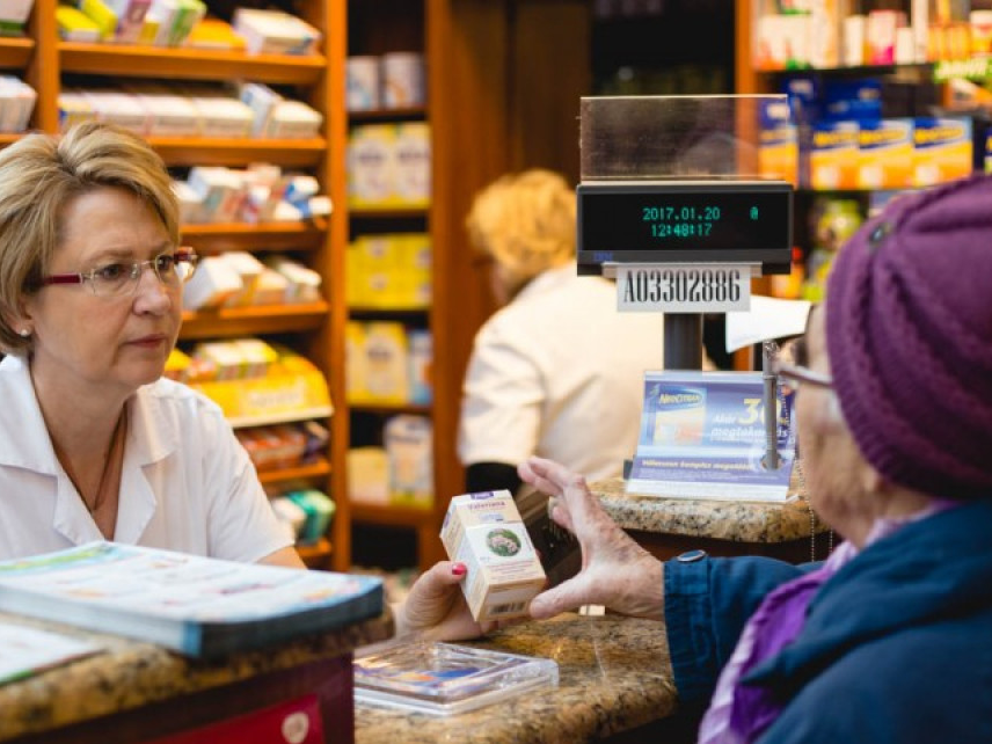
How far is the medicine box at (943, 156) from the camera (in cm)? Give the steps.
Opposite edges: (939, 117), (939, 183)
True span ≈ 20.8 cm
Span in pixels = 183 - 117 = 66 px
Focal length ≈ 1630 px
Depth = focal length × true span / span in pixels = 1630 × 20.8 / 66 = 513.7 cm
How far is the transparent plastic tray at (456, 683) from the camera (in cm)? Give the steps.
Opposite edges: (353, 665), (558, 683)
True span ≈ 25.3 cm
Span in pixels = √((558 - 353)² + (683 - 665)²) = 206 px
Depth = focal length × true span / span in pixels = 1630 × 25.3 / 206 = 200.2 cm
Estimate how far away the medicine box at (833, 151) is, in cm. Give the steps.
Opposite edges: (833, 122), (833, 190)
True span ≈ 22.0 cm
Span in pixels = 190 - 122 = 68 px
Depth = focal length × true span / span in pixels = 1630 × 22.0 / 68 = 527.4 cm
